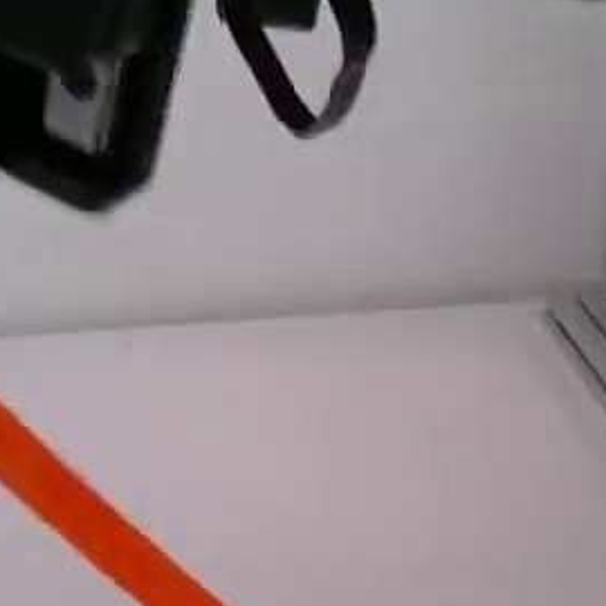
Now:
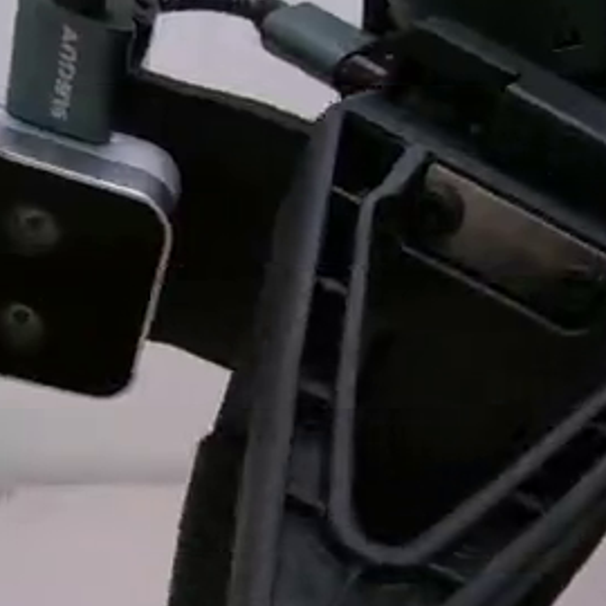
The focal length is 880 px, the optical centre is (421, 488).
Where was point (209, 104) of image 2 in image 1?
moved
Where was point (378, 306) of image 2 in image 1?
out of view
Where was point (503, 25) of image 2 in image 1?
out of view
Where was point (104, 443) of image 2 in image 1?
out of view
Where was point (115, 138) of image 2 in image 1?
moved
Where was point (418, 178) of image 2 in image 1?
moved
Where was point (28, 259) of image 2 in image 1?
moved
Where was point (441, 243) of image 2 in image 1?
out of view
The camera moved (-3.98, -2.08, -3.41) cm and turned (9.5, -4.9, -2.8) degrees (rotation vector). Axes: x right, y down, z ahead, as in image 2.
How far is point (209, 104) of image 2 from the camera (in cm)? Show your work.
Same point in image 1: it moved, so can't triangulate
Depth by eye ~ 14.9 cm
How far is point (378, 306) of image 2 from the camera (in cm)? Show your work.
Same point in image 1: out of view, so can't triangulate
Depth by eye ~ 12.1 cm
